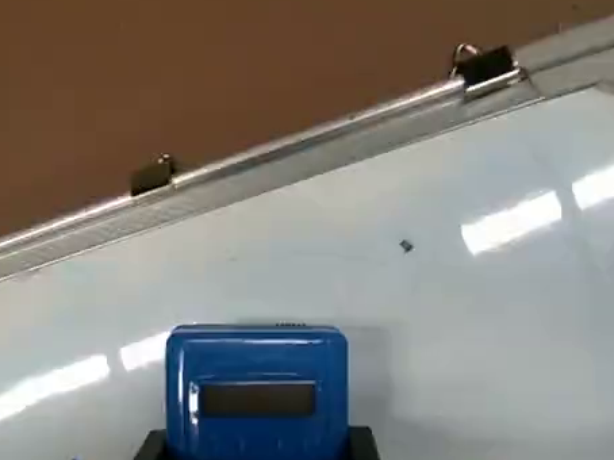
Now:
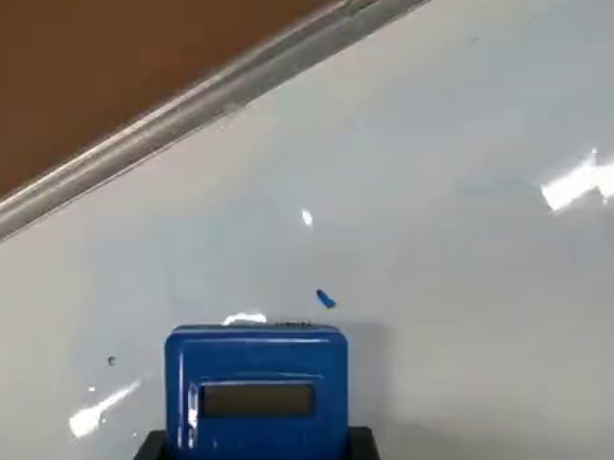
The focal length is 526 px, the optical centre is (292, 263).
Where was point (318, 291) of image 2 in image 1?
[75, 459]
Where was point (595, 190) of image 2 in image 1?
hidden
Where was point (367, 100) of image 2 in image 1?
[141, 291]
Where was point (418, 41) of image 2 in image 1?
[191, 247]
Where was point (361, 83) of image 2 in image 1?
[139, 273]
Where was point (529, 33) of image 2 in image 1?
[279, 264]
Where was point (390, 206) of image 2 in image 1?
[145, 394]
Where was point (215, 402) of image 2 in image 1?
moved
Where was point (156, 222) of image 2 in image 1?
out of view
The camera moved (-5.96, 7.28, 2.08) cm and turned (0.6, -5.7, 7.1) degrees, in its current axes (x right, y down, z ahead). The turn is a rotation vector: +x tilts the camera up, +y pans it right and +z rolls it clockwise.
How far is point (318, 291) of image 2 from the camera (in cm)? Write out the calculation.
In image 1: (75, 459)
Lens distortion: small
Without the rotation = (75, 459) rotated by (-0.6, 5.7, -7.1) degrees = (158, 480)
Parallax in y = 480 - 291 = 189 px
Pixels from centre = 480 - 263 = 217 px
Depth = (focal length · move down - pixels from centre · move ahead) / parallax = (526 · 7.28 - 217 · 2.08) / 189 = (3829.28 - 451.36) / 189 = 3377.92 / 189 = 17.9 cm
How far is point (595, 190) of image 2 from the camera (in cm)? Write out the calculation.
In image 1: hidden, so can't triangulate
Estimated depth ≈ 15.1 cm
